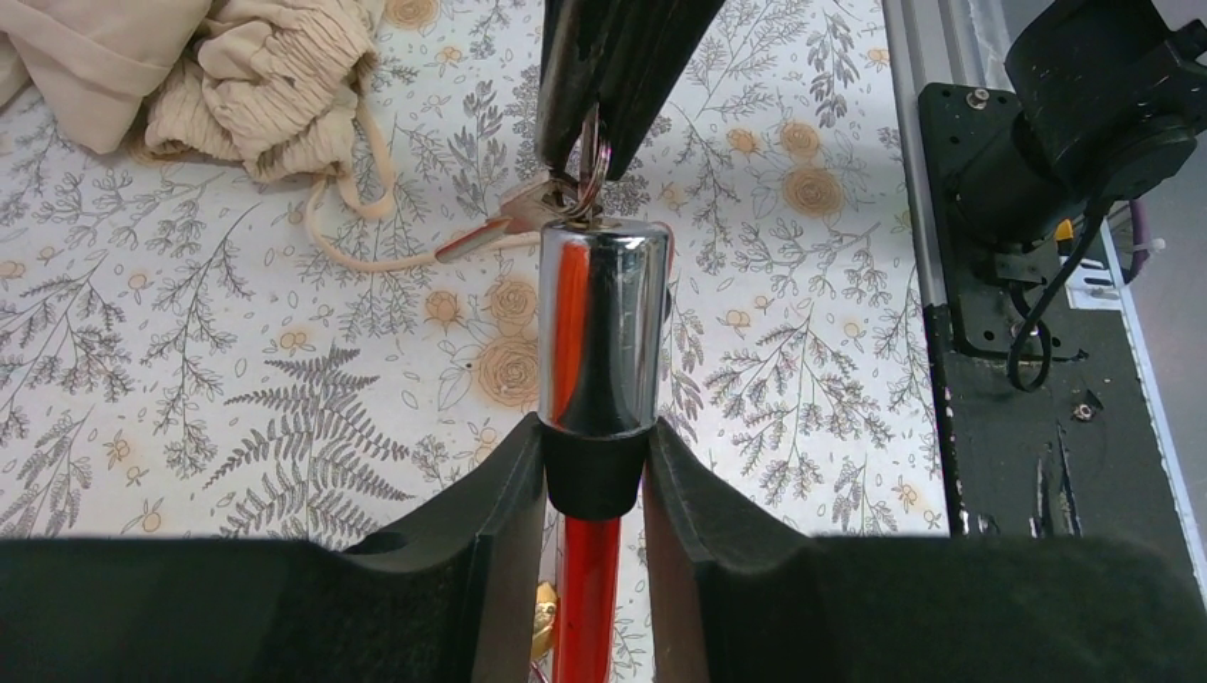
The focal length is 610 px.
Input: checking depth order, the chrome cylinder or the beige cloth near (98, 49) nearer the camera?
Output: The chrome cylinder.
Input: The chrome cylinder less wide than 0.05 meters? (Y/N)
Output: Y.
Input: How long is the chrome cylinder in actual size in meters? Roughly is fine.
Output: 0.04 meters.
